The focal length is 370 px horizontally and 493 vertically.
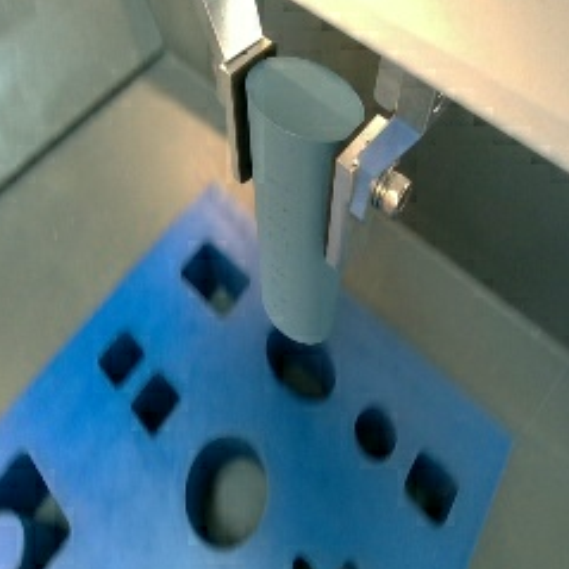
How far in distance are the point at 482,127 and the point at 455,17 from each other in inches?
7.30

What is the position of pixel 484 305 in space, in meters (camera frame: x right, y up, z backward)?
(0.155, -0.012, -0.290)

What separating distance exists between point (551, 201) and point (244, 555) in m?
0.23

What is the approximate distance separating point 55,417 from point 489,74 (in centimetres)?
23.9

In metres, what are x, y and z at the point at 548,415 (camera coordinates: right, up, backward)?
(0.180, -0.067, -0.256)

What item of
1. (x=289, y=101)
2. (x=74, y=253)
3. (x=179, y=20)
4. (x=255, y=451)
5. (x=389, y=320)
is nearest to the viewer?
(x=289, y=101)

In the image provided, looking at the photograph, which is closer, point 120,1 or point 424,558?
point 424,558

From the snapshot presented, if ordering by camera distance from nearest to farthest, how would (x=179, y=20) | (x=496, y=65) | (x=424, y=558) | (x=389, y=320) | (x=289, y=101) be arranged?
(x=496, y=65), (x=289, y=101), (x=424, y=558), (x=389, y=320), (x=179, y=20)

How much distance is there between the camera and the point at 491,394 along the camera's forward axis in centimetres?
26.2

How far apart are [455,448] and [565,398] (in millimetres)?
119

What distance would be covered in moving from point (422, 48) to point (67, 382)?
0.752 ft

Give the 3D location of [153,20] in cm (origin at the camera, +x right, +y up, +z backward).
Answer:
(-15.0, 22.8, -41.7)

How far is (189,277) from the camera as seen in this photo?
0.858 feet

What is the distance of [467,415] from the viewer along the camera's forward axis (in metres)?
0.21

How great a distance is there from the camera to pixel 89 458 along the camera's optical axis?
0.665 ft

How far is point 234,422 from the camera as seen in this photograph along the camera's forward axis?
0.685 feet

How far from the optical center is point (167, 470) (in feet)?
0.65

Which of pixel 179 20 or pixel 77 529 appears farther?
pixel 179 20

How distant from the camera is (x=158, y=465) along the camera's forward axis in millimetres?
200

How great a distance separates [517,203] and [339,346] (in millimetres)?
137

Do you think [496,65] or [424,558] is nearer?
[496,65]

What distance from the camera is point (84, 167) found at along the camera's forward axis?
0.36 m

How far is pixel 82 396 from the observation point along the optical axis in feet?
0.71
